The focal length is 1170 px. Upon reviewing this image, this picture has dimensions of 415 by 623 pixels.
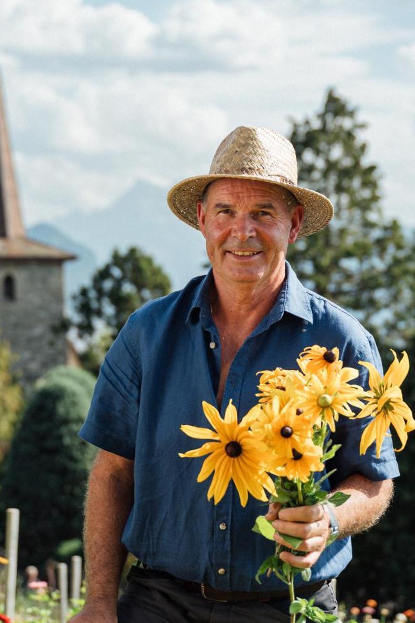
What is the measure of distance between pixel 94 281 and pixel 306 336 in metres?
26.5

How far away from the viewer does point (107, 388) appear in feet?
10.3

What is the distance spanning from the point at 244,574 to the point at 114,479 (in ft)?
1.67

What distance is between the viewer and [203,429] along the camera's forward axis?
6.96ft

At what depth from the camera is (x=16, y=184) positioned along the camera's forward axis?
43.9 meters

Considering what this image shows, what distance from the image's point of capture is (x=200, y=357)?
299 cm

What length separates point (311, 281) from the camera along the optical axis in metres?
20.3

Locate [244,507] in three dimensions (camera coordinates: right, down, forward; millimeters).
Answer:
(90, 471, 2793)

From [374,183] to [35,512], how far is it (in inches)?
327

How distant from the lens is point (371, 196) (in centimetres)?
2082

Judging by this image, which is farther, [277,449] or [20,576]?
[20,576]

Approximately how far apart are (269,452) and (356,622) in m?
0.44

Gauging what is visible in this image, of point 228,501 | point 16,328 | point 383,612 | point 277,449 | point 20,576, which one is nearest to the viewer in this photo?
point 277,449

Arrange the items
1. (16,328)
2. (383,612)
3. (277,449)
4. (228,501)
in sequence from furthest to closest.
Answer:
(16,328)
(383,612)
(228,501)
(277,449)

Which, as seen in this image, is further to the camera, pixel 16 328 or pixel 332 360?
pixel 16 328

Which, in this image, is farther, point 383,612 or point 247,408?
point 383,612

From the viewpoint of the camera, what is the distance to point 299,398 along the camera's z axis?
82.4 inches

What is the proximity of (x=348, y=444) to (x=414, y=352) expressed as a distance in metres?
13.6

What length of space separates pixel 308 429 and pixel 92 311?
1087 inches

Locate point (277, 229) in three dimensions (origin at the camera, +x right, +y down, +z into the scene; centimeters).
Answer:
(18, -21, 297)

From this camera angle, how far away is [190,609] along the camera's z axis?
2869 mm

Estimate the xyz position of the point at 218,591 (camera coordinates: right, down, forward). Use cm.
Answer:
(3, 69, 284)

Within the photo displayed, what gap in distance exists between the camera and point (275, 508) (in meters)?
2.15
